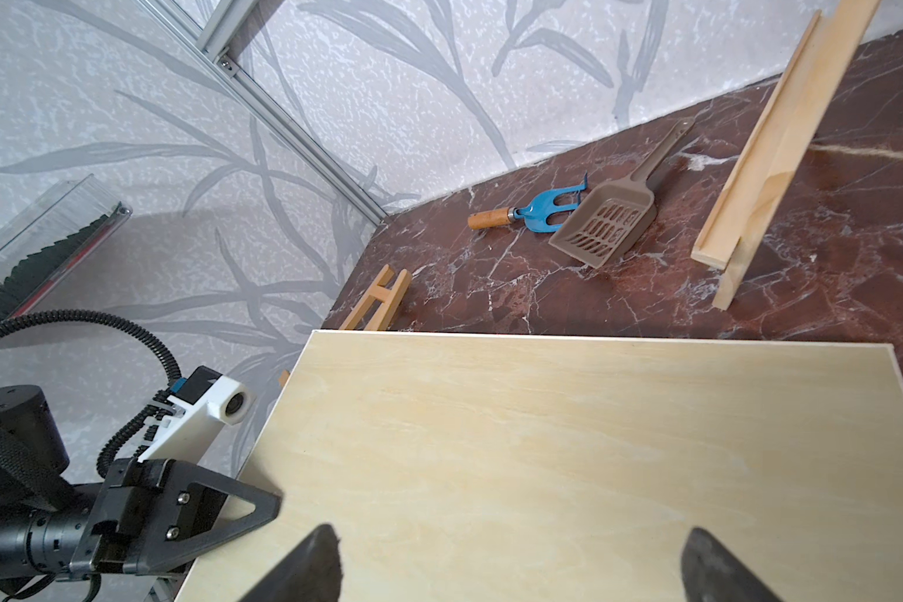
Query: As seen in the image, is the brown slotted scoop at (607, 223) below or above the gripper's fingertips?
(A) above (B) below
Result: (A) above
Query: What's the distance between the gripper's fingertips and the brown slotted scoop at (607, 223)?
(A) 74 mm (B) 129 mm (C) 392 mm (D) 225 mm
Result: (C) 392 mm
